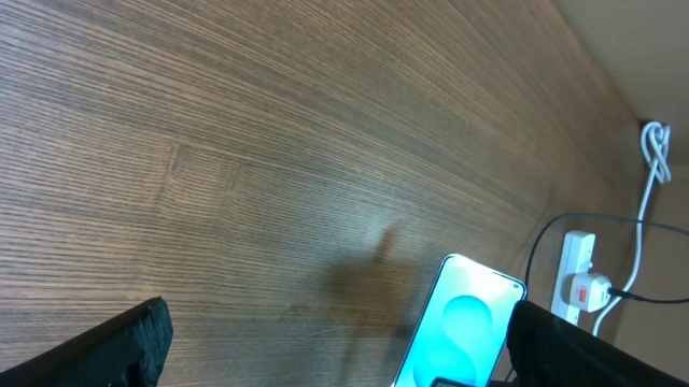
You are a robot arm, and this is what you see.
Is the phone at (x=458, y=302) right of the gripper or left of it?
Right.
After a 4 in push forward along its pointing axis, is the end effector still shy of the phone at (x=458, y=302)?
Yep.
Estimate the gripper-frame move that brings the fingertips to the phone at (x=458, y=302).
Right by 3.6 in; down by 5.1 in; forward by 5.7 in.
